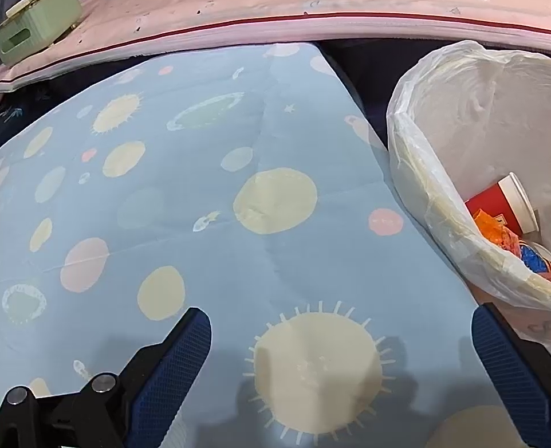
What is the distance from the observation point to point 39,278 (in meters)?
0.237

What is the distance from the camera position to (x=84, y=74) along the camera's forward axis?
0.477 metres

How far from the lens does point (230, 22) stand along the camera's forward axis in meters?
0.351

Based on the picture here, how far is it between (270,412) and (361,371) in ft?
0.154

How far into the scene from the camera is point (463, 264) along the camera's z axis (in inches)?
6.16

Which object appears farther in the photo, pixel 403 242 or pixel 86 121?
pixel 86 121

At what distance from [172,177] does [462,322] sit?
8.53 inches

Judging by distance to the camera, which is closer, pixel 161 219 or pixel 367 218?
pixel 367 218

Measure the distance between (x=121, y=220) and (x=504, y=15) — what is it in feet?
1.280

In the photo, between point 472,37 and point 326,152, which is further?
point 472,37

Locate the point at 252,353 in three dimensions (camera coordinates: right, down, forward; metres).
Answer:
(-0.013, 0.064, 0.168)

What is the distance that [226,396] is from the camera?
15.8cm

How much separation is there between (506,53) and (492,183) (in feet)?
0.523

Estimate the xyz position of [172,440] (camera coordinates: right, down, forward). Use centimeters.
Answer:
(-5.7, 10.9, 15.1)

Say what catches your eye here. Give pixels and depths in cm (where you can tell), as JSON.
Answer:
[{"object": "little box", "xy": [33, 22]}, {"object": "tablecloth", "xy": [222, 237], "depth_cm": 21.3}]

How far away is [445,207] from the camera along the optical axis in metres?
0.165

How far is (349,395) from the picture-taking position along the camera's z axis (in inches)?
5.66

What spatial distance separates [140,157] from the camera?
28.5 centimetres
